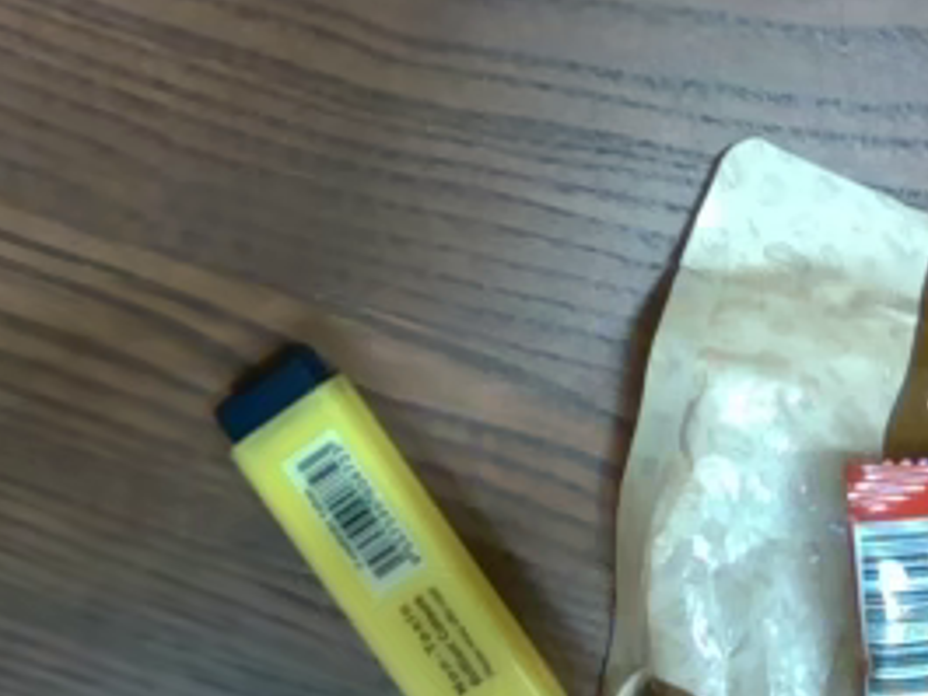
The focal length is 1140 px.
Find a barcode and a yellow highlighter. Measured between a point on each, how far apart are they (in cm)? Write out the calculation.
Barcode: at (908, 603), depth ~ 18.7 cm
Yellow highlighter: at (316, 452), depth ~ 20.6 cm
Gap in the image plane ~ 10.3 cm
Depth gap = 20.6 - 18.7 = 1.9 cm
Total distance = sqrt(gap in the image plane**2 + depth gap**2) = sqrt(10.3**2 + 1.9**2) = 10.5 cm
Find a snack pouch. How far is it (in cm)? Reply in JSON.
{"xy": [870, 337], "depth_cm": 20.5}
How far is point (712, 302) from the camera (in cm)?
20.7
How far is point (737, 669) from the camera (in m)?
0.21
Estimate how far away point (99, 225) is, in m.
0.21
